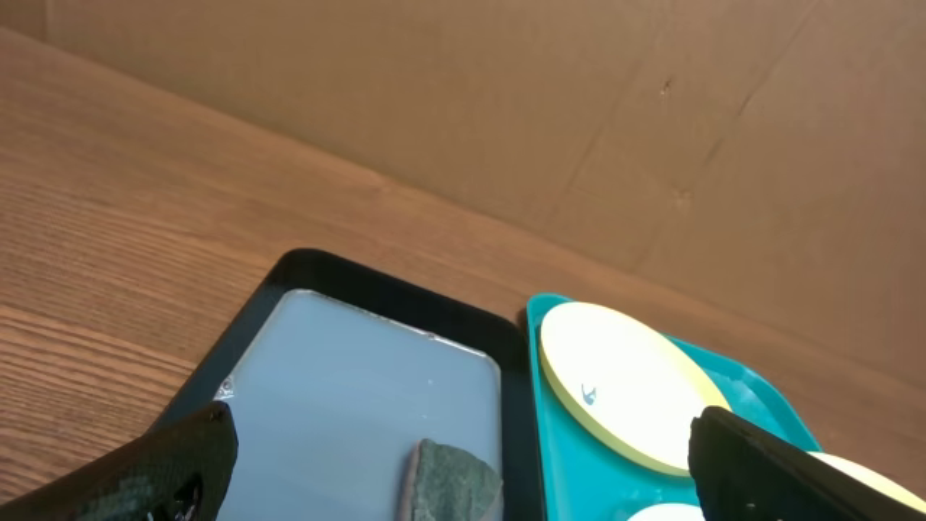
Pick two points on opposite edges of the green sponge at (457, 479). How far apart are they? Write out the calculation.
True size: about 5.3 cm
Opposite edges: (405, 479), (501, 479)
Apparent size = 501 - 405 = 96 px
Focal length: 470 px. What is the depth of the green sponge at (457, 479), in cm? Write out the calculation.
Depth = focal length * true size / apparent size = 470 * 5.3 / 96 = 25.9 cm
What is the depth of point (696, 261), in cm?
66.2
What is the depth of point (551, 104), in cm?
56.8
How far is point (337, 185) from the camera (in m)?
0.535
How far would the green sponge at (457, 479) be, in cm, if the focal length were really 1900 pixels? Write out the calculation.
Depth = focal length * true size / apparent size = 1900 * 5.3 / 96 = 104.9 cm
